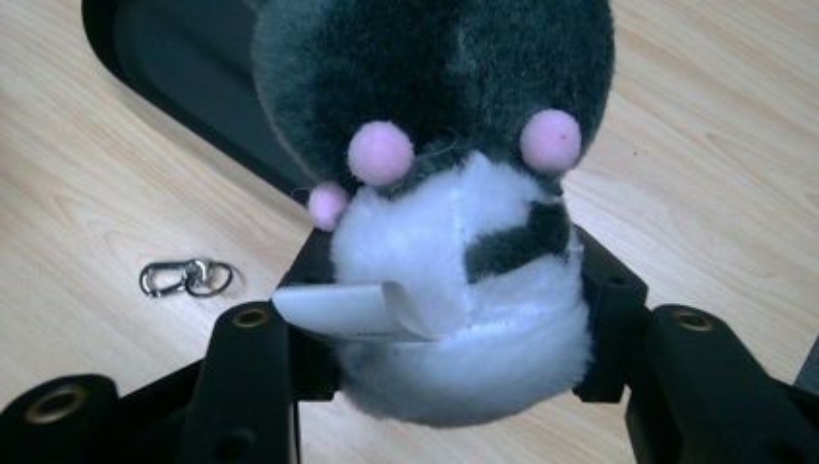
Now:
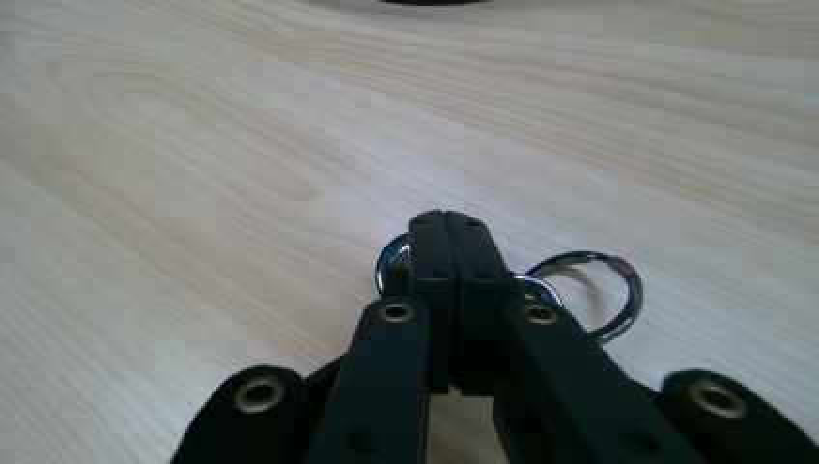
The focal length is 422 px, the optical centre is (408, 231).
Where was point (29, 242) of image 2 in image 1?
[138, 379]
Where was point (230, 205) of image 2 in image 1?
hidden
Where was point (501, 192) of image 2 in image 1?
hidden
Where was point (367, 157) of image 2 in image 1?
hidden
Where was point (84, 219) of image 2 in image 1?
[164, 368]
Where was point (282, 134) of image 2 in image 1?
hidden
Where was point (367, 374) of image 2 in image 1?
on the gripper
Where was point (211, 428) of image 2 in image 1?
on the gripper
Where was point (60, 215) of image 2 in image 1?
[150, 363]
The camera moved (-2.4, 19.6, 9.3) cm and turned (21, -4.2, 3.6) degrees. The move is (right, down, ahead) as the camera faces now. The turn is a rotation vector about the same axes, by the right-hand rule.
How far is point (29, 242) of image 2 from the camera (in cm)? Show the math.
Same point in image 1: (138, 379)
Lens distortion: small
Corrected for the turn = (138, 379) rotated by (-21, 4.2, -3.6) degrees = (139, 596)
Disparity in y = 596 - 242 = 354 px
Pixels from centre = 596 - 231 = 365 px
Depth = (focal length · move down - pixels from centre · move ahead) / disparity = (422 · 19.6 - 365 · 9.3) / 354 = (8271.2 - 3394.5) / 354 = 4876.7 / 354 = 13.8 cm
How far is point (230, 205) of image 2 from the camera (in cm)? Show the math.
Same point in image 1: hidden, so can't triangulate
Depth ≈ 13.5 cm
